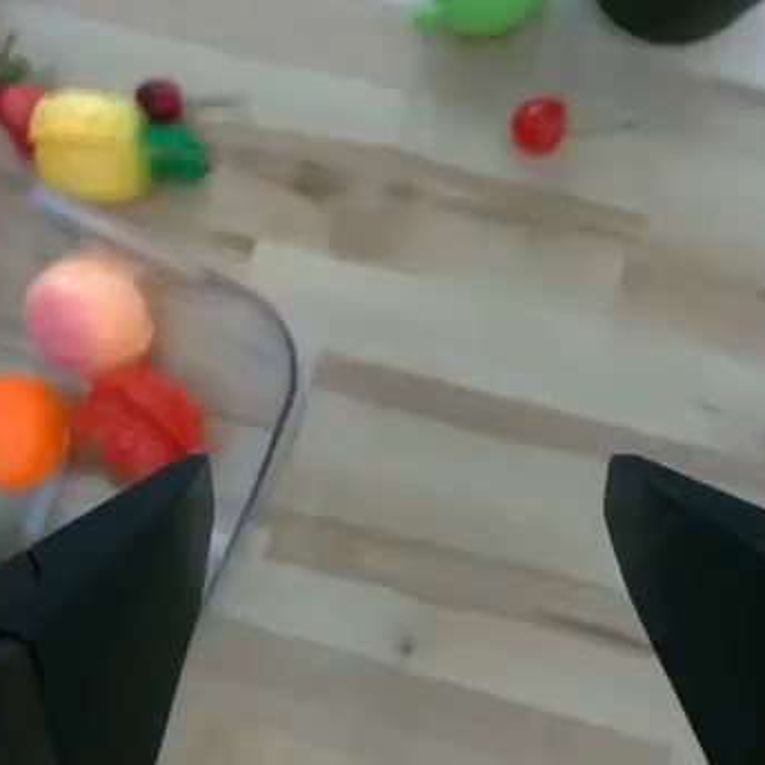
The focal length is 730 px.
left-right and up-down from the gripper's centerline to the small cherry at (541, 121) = Right 7.2 cm, up 4.3 cm.
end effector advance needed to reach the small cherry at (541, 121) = 25.1 cm.
